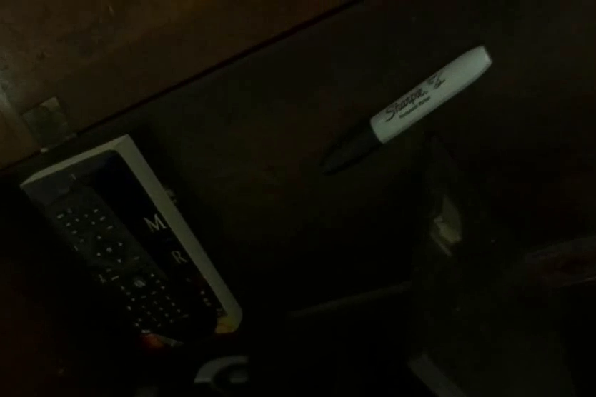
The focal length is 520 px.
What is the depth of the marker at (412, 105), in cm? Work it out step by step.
True span: about 14.1 cm
Edge pixels: (323, 169), (488, 53)
Apparent span = sqrt((488 - 323)^2 + (169 - 53)^2) = 202 px
Distance = focal length * true span / apparent span = 520 * 14.1 / 202 = 36.3 cm
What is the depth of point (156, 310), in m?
0.465
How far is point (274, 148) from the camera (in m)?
0.411
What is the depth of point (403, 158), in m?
0.397
